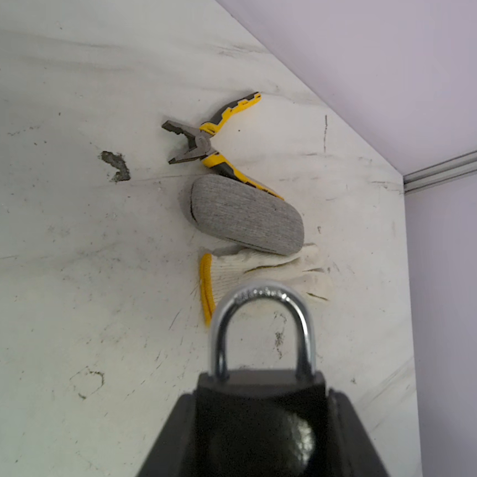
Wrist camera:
- If the fingers spread to 27 mm, is the grey case at (239, 214) narrow enough for them? Write 1 for yes and 0 for no.
= 0
- The glove is the goal; which way does the padlock shackle move relative to the camera: farther or closer?
= farther
- Please state how far the glove at (298, 269) has to travel left/right, up/down and forward/back, in directions relative to the camera, to get to the grey case at (239, 214). I need it in mm. Count right and up and forward as positive.
= -68, 66, -82
